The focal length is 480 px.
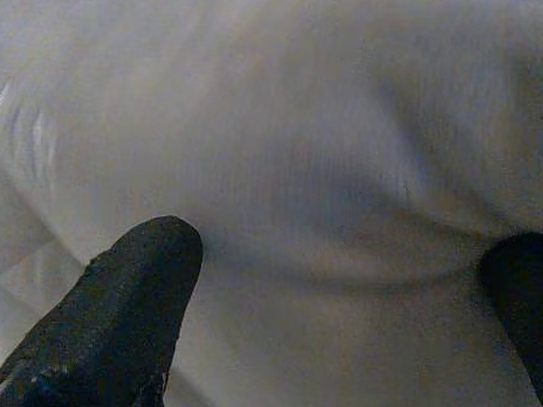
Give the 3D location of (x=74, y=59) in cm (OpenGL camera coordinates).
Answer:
(-6.3, 4.6, -15.8)

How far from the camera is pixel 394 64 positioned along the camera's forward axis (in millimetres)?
77

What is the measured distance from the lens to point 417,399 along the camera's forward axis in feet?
0.342

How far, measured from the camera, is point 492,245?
9.0 cm

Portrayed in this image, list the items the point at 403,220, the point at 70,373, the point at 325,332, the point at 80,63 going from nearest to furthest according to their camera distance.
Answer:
the point at 70,373 < the point at 403,220 < the point at 325,332 < the point at 80,63

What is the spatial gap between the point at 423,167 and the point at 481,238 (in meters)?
0.020

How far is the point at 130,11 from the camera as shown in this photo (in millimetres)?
144

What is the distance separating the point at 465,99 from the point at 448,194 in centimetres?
1.8

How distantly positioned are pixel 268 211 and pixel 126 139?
4.8 centimetres

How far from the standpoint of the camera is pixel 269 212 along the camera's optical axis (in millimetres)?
98

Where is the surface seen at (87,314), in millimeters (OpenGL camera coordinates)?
(-25, -15, -66)

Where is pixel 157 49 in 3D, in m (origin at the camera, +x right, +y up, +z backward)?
(-0.029, 0.039, -0.124)

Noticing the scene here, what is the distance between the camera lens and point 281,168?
0.306 ft

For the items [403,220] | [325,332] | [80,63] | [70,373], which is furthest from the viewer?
[80,63]

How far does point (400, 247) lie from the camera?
9.1cm

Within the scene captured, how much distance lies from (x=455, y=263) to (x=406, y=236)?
0.014m

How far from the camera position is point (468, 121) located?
0.073 meters

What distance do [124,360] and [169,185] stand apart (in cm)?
5.4

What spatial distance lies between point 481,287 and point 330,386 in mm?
44

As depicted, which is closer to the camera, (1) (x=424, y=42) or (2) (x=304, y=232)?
(1) (x=424, y=42)

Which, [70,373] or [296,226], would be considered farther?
[296,226]

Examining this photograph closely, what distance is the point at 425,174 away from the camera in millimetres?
81
